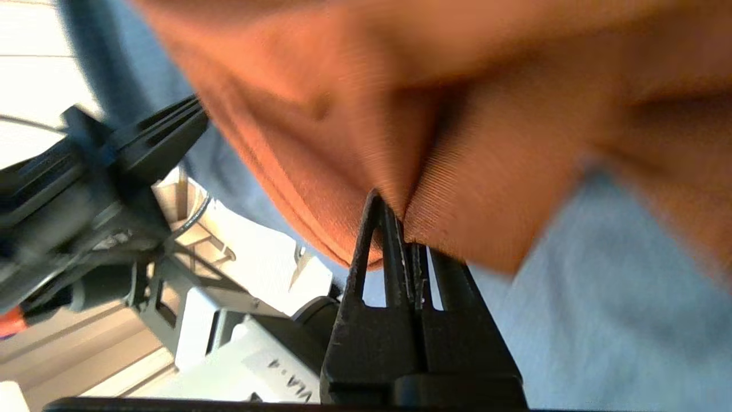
Say which is nearer to the lens: the surface at (609,302) or the surface at (271,323). Format: JSON
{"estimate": "surface at (609,302)"}
Quick check: how far is the surface at (271,323) from the surface at (709,335) (centimeters)? A rough figure will do. Format: JSON
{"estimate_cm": 41}
Between the surface at (221,297) and the surface at (188,257), what's the distance (centimeters)? A rough figure will do. Format: JSON
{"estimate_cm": 9}
